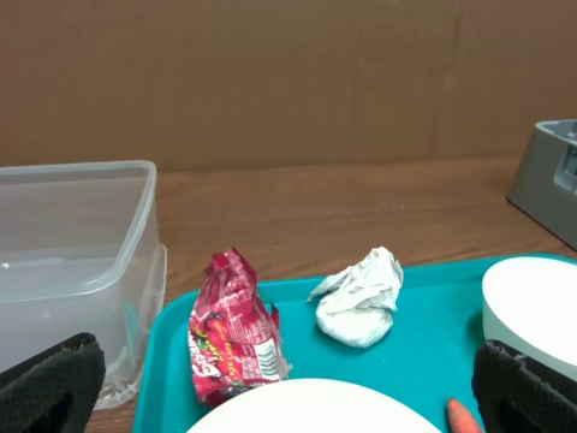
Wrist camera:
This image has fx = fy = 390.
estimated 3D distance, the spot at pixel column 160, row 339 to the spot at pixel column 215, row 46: 16 inches.
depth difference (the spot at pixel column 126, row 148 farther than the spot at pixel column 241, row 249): 6 inches.
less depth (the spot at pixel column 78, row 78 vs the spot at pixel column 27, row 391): The spot at pixel column 27, row 391.
